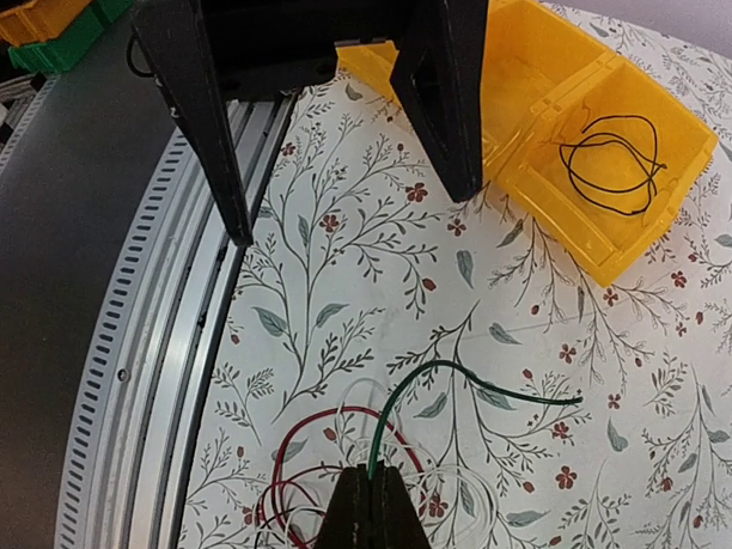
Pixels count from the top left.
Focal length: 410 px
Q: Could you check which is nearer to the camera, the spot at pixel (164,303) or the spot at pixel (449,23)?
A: spot at pixel (449,23)
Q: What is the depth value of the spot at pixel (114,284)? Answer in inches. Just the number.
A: 13.1
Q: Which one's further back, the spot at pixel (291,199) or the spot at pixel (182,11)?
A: spot at pixel (291,199)
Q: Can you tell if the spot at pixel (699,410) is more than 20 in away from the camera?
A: No
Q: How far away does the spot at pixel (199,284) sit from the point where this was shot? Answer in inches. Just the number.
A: 12.8
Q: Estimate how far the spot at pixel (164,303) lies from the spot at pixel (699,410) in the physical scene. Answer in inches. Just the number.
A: 18.2
